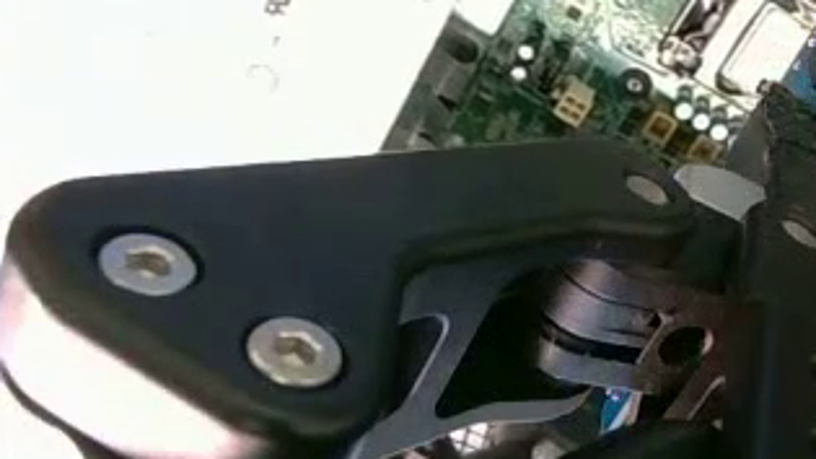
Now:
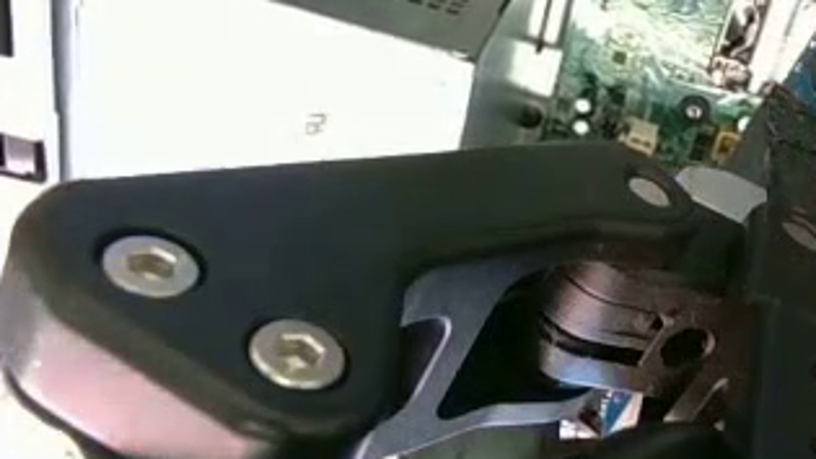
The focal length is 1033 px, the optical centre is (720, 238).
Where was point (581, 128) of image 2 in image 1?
[518, 74]
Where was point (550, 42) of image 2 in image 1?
out of view
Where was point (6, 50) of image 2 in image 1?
out of view
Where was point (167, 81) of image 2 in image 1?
out of view
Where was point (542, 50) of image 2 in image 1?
out of view
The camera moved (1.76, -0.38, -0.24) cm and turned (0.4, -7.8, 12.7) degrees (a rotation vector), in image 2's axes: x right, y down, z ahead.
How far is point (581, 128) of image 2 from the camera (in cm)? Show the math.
Match in image 1: (518, 74)
Lens distortion: small
With the camera's turn undone = (518, 74) rotated by (-0.4, 7.8, -12.7) degrees = (631, 116)
Parallax in x = 631 - 581 = 50 px
Pixels from centre = 631 - 720 = -89 px
Depth = (focal length * move right - pixels from centre * move ahead) / parallax = (1033 * 1.76 - (-89) * (-0.24)) / 50 = (1818.08 - 21.36) / 50 = 1796.72 / 50 = 35.9 cm
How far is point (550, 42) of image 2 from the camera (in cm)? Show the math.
Match in image 1: out of view, so can't triangulate
Depth by eye: about 35.6 cm
